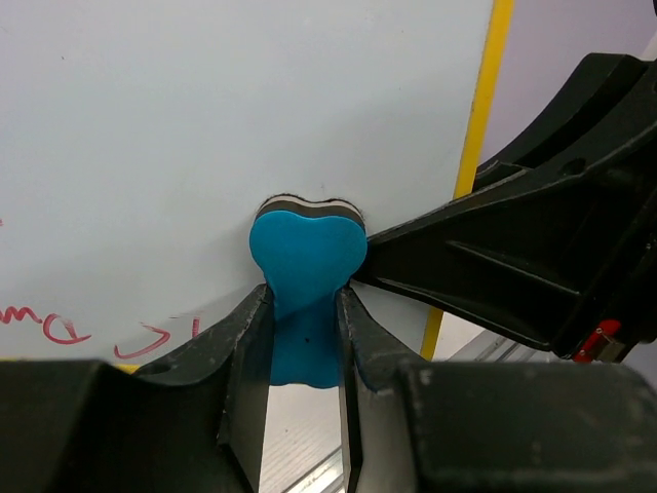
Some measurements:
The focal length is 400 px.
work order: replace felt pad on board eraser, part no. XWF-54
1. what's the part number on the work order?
XWF-54
2. In this picture, how far from the camera is the spot at pixel column 167, row 317? No need to be exact.
157 millimetres
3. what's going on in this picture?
black gripper fingers are holding an object up against a white board with a yellow edge and some red writing, and another black robotic part reaches in from the right.
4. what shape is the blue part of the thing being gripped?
rounded at the top with a narrower waist
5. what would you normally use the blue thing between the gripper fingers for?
it's for wiping marker off a whiteboard.
6. So is the spot at pixel column 141, row 314 further from the camera than 80 millimetres, would you say? Write 1 for yes and 0 for no.
1
